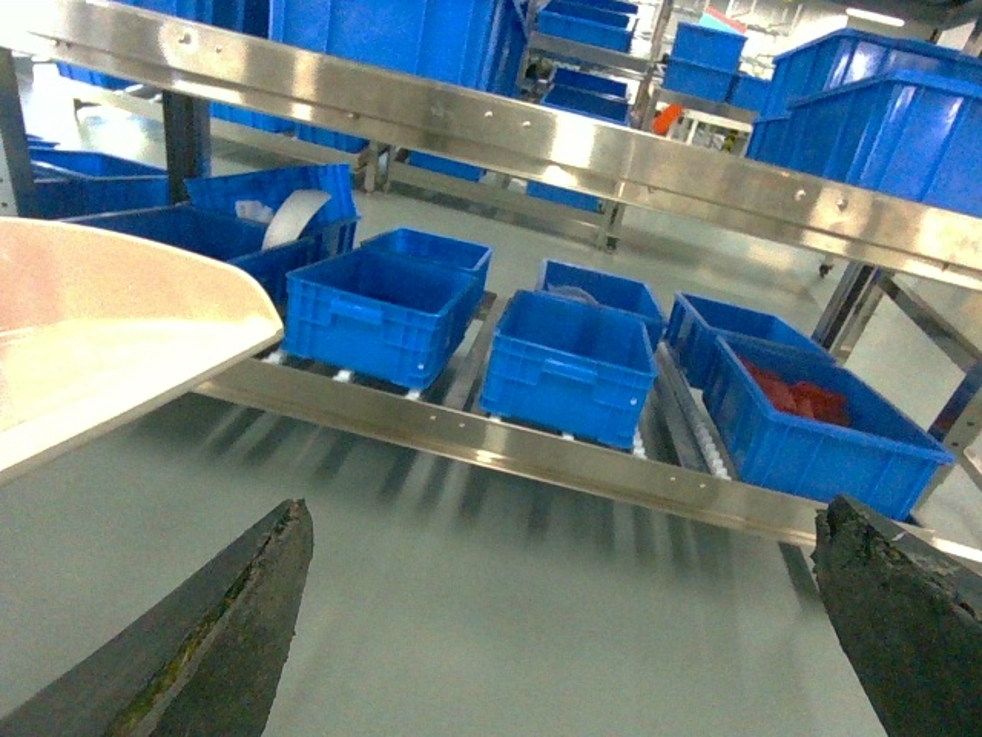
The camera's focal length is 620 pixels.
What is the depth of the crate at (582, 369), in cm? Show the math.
True span: about 30.3 cm
Opposite edges: (493, 345), (651, 388)
Span in the image = sqrt((651 - 493)^2 + (388 - 345)^2) = 164 px
Depth = focal length * true span / span in the image = 620 * 30.3 / 164 = 114.5 cm
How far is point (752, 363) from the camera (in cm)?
152.9
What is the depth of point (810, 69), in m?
1.350
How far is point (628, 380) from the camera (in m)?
1.128
